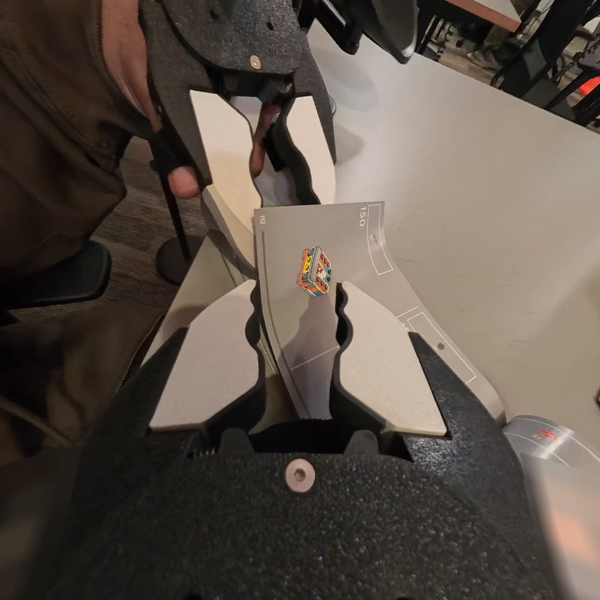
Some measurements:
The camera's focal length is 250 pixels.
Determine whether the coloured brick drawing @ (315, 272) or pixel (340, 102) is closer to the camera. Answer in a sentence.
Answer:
The coloured brick drawing @ (315, 272) is closer.
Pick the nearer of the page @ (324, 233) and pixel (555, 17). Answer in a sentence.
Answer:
That's the page @ (324, 233).
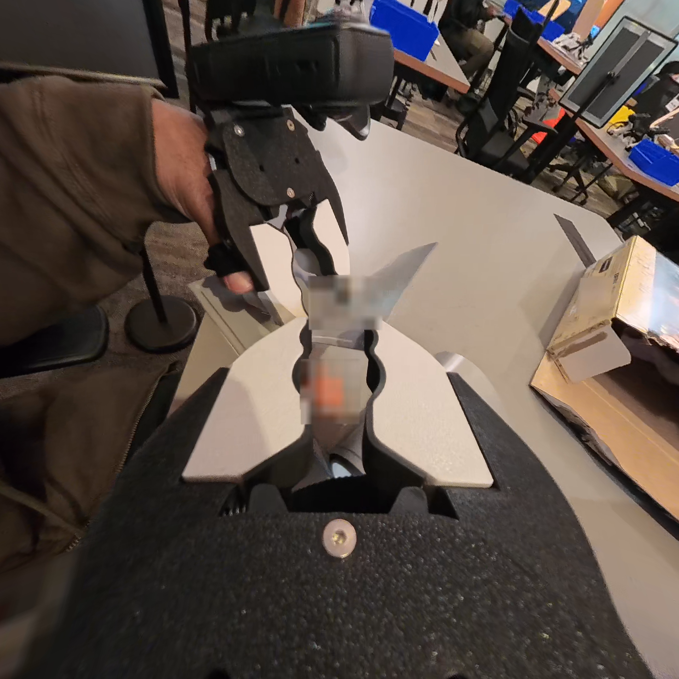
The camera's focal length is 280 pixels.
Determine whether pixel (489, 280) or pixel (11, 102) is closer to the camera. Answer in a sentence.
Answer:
Pixel (11, 102) is closer.
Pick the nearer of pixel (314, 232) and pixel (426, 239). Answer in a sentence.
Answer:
That's pixel (314, 232).
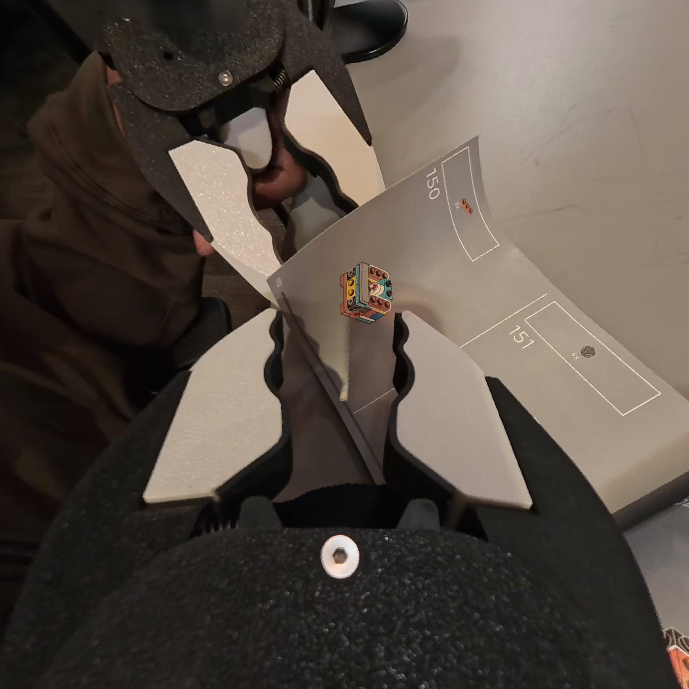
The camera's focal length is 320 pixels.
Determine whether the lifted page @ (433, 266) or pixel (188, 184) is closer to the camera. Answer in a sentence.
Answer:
Pixel (188, 184) is closer.
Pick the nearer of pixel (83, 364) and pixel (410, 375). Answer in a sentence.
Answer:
That's pixel (410, 375).
